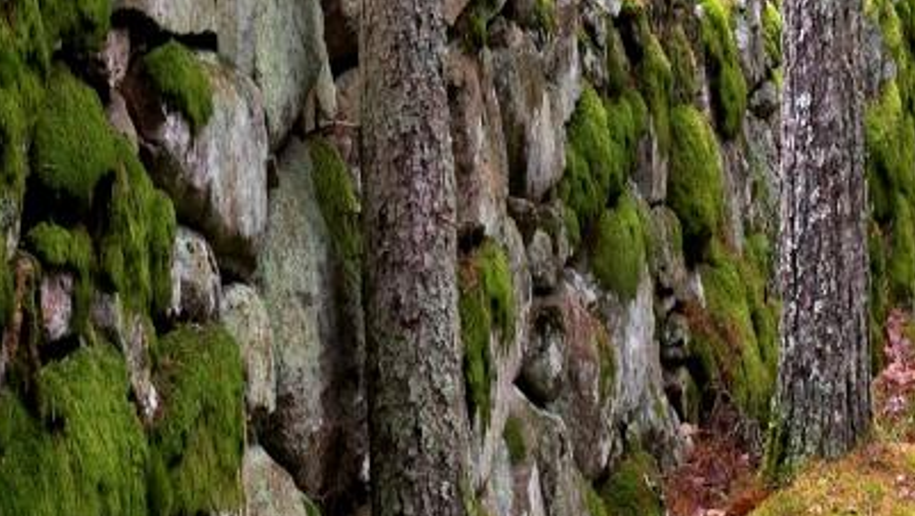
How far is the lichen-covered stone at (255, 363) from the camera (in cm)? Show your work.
Opposite edges: (229, 284), (268, 422)
Real size ≈ 32.8 cm
Size in the image = √((268 − 229)² + (422 − 284)²) = 143 px
Focal length ≈ 2180 px
Distance from the camera = focal length × real size ÷ size in the image = 2180 × 32.8 ÷ 143 = 500.0 cm
